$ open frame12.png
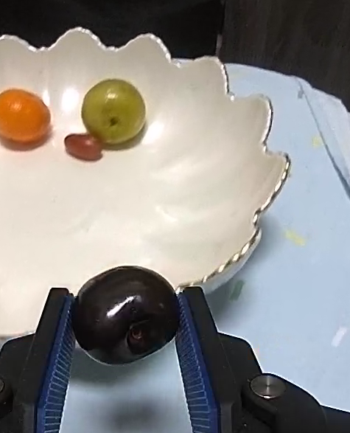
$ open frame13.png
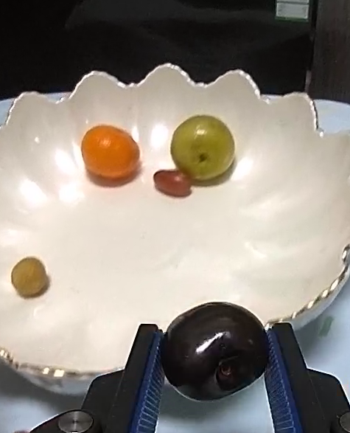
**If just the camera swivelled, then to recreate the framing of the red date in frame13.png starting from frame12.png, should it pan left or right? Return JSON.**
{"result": "left"}

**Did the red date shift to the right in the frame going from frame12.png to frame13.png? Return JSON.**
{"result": "yes"}

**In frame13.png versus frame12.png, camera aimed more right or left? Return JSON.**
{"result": "left"}

